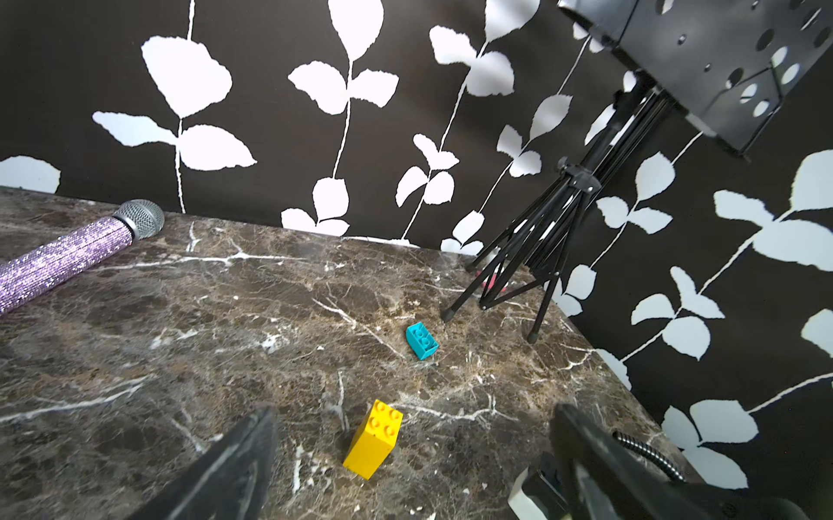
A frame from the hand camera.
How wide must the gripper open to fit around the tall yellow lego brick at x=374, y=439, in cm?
3.7 cm
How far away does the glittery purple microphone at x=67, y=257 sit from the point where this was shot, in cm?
Looks like 31.9 cm.
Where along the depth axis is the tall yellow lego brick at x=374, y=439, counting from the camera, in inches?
The depth is 10.7 in.
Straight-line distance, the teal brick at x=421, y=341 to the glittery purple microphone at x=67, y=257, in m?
About 0.436 m, straight-line.
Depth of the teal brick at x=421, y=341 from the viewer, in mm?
It's about 459 mm away.
